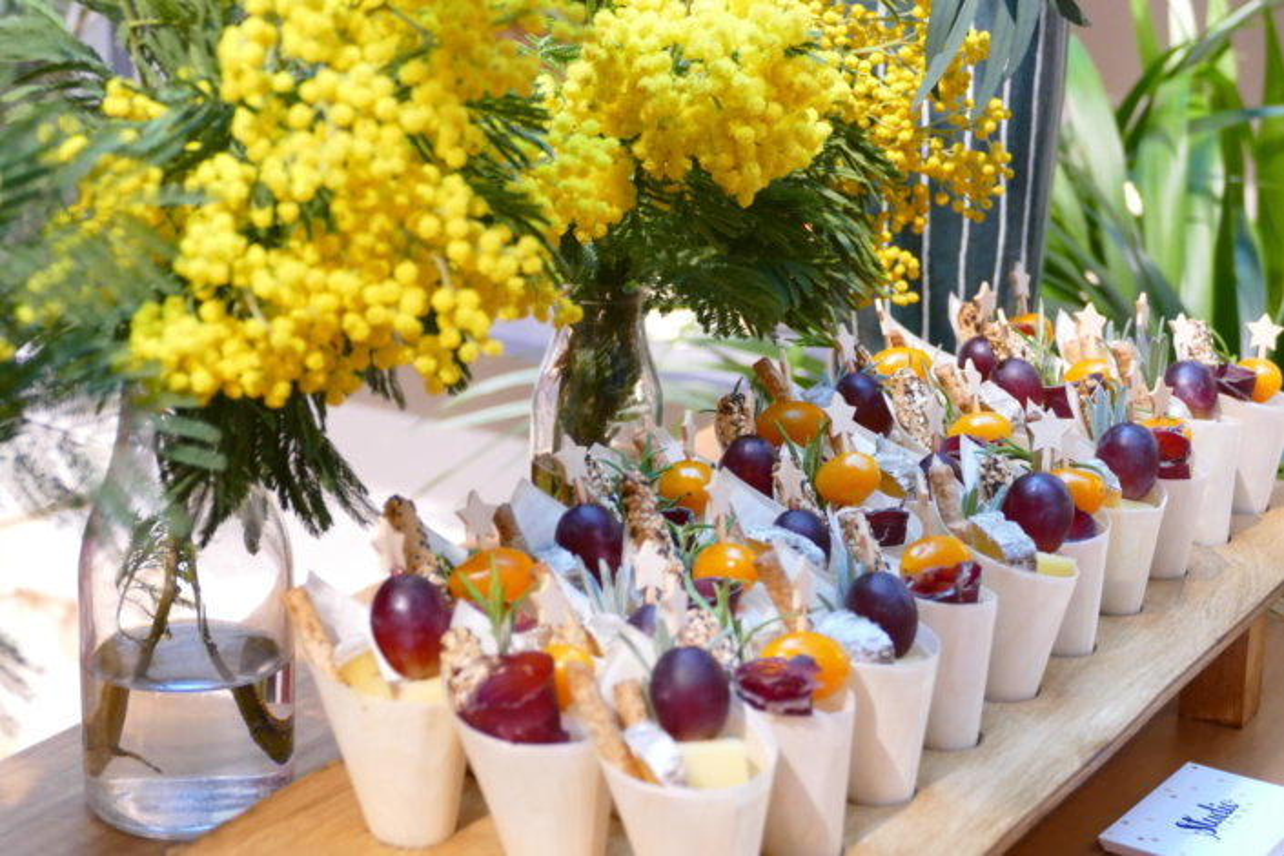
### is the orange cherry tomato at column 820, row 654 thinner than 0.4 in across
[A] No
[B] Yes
A

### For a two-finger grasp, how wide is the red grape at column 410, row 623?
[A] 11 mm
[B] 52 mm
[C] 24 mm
C

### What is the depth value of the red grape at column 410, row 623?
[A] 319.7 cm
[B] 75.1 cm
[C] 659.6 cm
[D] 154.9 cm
B

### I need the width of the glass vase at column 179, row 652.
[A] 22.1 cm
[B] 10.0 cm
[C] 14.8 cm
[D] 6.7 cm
D

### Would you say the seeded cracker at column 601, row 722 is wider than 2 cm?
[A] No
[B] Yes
A

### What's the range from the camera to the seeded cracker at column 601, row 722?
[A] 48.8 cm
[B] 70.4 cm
B

